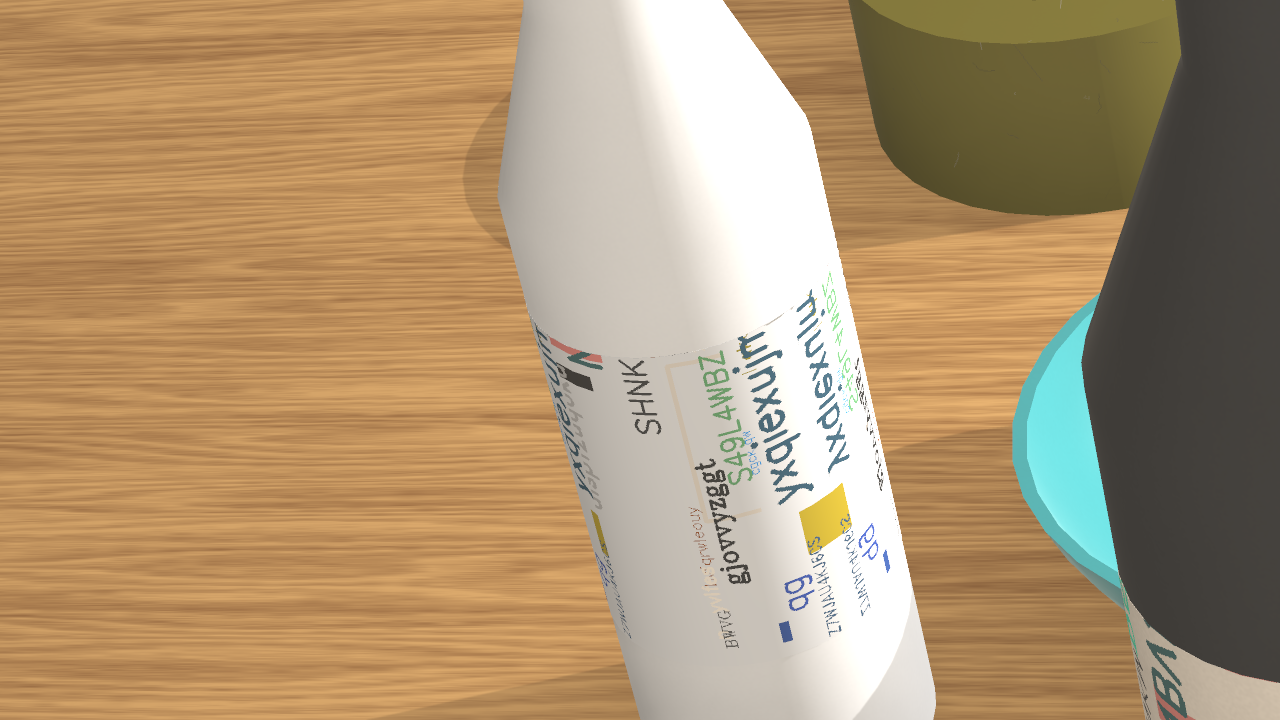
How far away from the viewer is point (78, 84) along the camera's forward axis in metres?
1.161

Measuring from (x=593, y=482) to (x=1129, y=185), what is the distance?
225 millimetres

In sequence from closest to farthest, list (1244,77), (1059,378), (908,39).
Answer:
(1244,77) < (1059,378) < (908,39)

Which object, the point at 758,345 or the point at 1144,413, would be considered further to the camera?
the point at 758,345

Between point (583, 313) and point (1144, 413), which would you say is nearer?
point (1144, 413)

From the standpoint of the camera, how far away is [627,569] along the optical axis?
836 millimetres

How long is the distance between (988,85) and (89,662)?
0.801 feet

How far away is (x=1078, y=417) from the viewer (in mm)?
897

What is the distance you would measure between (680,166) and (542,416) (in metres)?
0.219

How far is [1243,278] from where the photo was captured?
0.607 metres

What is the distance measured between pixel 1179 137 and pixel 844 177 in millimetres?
434

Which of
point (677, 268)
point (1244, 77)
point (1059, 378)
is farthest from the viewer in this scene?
point (1059, 378)

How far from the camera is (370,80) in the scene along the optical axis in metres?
1.130

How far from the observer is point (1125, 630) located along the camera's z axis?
88.6 centimetres

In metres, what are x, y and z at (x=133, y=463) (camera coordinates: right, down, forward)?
(-0.118, 0.024, 1.010)

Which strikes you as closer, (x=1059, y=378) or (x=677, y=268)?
(x=677, y=268)

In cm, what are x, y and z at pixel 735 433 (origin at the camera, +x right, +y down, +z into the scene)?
(1.8, 1.4, 80.7)

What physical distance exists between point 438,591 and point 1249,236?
37.1 centimetres

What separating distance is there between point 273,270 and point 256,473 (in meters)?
0.084

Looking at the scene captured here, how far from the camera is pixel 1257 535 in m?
0.618

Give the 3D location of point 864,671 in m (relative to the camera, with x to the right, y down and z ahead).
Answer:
(0.044, 0.061, 0.849)

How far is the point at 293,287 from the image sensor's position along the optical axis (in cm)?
105.7

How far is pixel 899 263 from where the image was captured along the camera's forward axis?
101.1 centimetres
